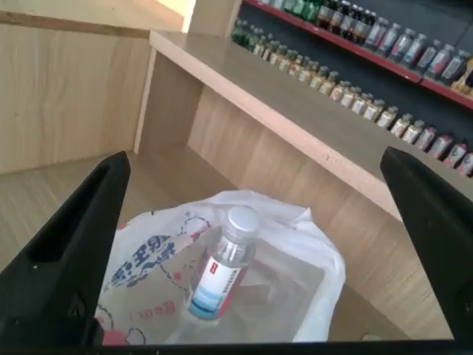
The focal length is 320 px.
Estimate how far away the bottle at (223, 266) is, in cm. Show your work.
Physical span: about 4.2 cm
Edge pixels: (208, 259), (244, 275)
Apparent span = sqrt((244 - 208)^2 + (275 - 259)^2) = 39 px
Depth = focal length * physical span / apparent span = 320 * 4.2 / 39 = 34.5 cm
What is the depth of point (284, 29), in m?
2.09
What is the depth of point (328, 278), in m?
0.35
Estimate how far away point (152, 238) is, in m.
0.30
